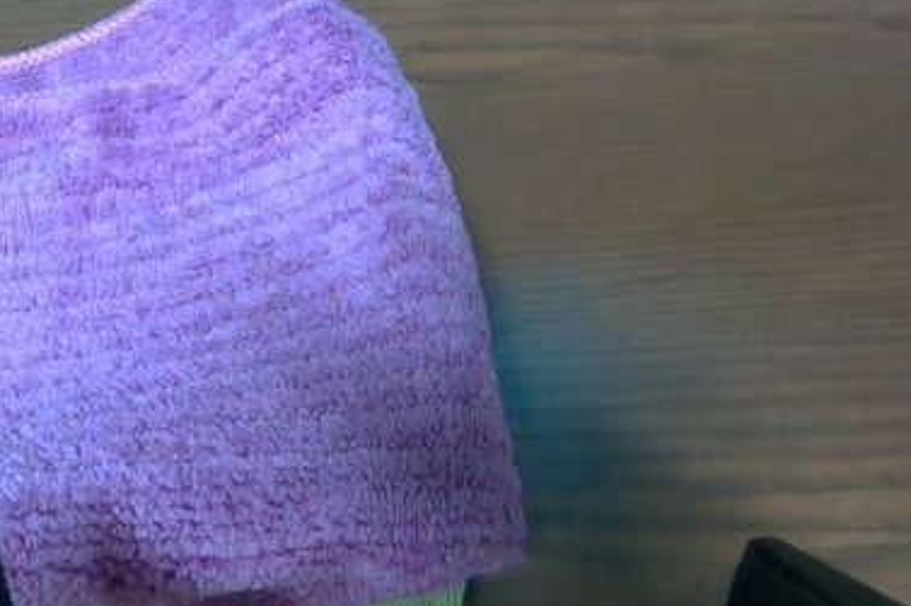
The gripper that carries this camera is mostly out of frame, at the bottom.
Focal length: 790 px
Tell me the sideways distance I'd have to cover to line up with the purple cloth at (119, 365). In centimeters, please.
Close to 4.8 cm to the left.
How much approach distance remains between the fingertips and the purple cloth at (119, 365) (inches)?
Roughly 2.7 in ahead of the tips.
